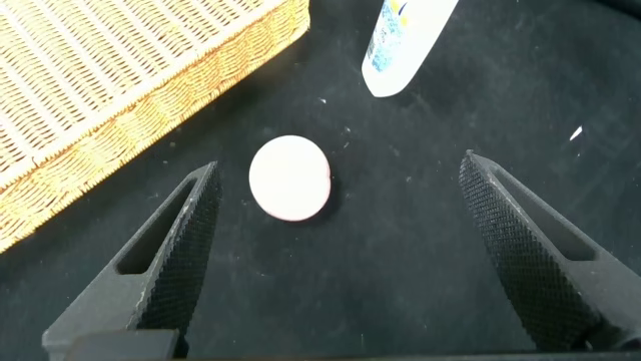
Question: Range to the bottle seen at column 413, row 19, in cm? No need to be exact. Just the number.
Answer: 23

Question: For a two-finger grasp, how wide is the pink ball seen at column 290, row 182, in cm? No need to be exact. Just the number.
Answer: 6

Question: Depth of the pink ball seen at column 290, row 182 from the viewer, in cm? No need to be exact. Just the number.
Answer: 25

